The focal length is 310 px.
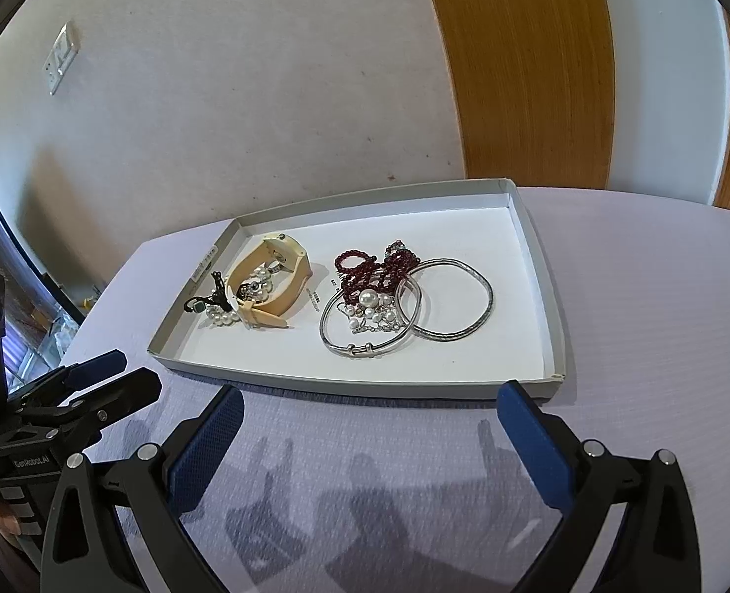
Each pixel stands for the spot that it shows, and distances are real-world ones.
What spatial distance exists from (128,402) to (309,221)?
9.83 inches

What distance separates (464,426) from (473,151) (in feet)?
0.821

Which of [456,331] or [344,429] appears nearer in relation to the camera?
[344,429]

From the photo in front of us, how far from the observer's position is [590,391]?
0.425ft

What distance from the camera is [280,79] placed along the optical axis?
0.259 metres

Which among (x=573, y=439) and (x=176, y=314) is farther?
(x=176, y=314)

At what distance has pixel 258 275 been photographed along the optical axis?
0.263 metres

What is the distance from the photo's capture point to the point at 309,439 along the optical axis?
160mm

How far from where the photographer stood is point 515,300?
18.4 centimetres

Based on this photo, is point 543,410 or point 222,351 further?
point 222,351

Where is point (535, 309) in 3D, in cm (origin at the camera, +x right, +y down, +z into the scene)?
(10.9, 0.8, 17.4)

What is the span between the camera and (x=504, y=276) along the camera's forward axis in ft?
0.656

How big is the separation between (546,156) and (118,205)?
2.412 ft

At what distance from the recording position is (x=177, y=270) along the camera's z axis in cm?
35.3

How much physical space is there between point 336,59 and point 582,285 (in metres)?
0.297

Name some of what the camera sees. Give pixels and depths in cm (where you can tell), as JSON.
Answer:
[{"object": "chain", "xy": [372, 306]}, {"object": "shallow grey tray", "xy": [352, 390], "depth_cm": 15.8}, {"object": "black cord pendant", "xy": [214, 298]}, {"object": "dark red bead necklace", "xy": [367, 269]}, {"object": "cream watch", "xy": [293, 274]}, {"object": "lilac table", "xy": [668, 298]}]

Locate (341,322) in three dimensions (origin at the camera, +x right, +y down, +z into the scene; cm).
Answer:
(-1.6, 1.8, 21.3)

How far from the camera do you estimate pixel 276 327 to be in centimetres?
22.7
